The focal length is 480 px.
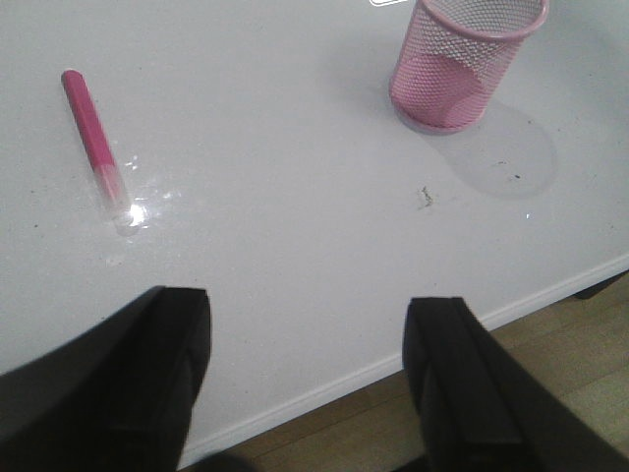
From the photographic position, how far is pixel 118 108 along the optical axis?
37.2cm

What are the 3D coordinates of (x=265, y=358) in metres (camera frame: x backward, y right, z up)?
(-0.294, -0.030, -0.088)

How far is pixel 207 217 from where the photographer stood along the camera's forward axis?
0.335 metres

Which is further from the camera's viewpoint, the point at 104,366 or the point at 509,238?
the point at 509,238

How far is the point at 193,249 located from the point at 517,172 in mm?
250

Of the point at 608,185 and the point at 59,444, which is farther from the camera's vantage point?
the point at 608,185

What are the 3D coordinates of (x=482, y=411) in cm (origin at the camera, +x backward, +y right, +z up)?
(-7.8, 2.7, -3.2)

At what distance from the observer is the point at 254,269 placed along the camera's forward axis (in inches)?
12.58

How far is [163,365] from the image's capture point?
0.087m

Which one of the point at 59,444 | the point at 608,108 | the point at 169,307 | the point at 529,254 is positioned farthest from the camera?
the point at 608,108

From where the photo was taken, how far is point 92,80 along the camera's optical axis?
1.260 feet

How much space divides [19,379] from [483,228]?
1.055 ft

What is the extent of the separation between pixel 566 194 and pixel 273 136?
0.228 metres

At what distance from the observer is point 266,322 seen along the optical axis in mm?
304

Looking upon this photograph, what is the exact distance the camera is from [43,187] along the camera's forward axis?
1.099 ft

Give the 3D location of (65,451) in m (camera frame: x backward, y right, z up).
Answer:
(-0.069, -0.036, -0.034)

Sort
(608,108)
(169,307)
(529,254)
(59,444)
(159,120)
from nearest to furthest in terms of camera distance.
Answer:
1. (59,444)
2. (169,307)
3. (529,254)
4. (159,120)
5. (608,108)

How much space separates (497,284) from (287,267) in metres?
0.143

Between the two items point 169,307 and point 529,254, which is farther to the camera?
point 529,254

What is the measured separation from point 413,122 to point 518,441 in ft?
1.107

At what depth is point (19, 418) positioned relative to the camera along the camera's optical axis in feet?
0.217

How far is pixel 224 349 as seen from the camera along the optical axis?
294mm

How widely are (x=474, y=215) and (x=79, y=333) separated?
27.4 centimetres
